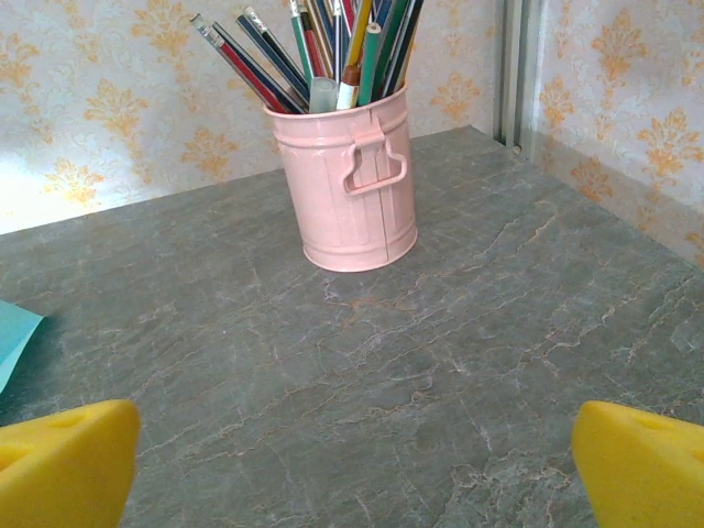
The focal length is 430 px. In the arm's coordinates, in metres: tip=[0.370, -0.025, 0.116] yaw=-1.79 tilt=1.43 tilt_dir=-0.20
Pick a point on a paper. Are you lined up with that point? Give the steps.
Paper: at (18, 323)
Where the gripper would land, going straight down: below the image
Offset right in the image ≈ -0.249 m
Offset up in the image ≈ 0.162 m
Image right, in the arm's axes = (cos(yaw), sin(yaw)) = (cos(-1.79), sin(-1.79)) = (-0.217, -0.976)
Image up, in the arm's axes = (-sin(yaw), cos(yaw)) = (0.976, -0.217)
Move = offset right × image right + offset up × image up = -0.249 × (-0.217, -0.976) + 0.162 × (0.976, -0.217) = (0.212, 0.208) m
New position = tip + move = (0.370, -0.025) + (0.212, 0.208) = (0.582, 0.183) m
Length of the move = √(0.212² + 0.208²) = 0.297 m
Lined up (within 0.02 m)? 0.297 ≥ 0.02, so no
